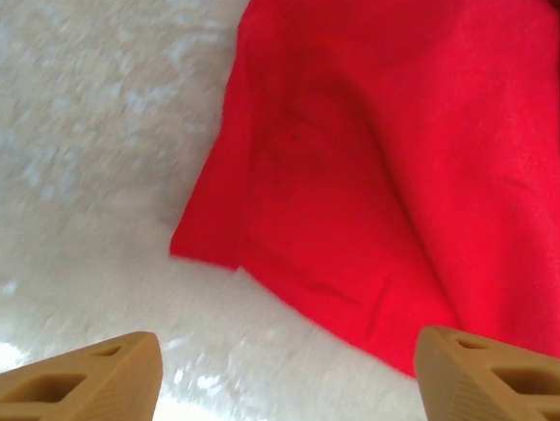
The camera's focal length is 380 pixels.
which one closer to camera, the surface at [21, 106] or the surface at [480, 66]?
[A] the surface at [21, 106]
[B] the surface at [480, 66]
A
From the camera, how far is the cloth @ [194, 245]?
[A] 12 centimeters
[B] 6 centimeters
A
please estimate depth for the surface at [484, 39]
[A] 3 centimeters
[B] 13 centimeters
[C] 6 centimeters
B
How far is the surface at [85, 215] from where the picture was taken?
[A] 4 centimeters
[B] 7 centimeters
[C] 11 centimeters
C
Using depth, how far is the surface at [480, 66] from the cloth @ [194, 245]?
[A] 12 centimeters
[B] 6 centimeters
A
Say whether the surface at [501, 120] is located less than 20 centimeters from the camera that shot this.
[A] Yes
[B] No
A
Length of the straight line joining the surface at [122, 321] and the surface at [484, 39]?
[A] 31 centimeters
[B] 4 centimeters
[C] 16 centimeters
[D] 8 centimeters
C
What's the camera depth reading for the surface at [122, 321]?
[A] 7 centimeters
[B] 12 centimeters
B
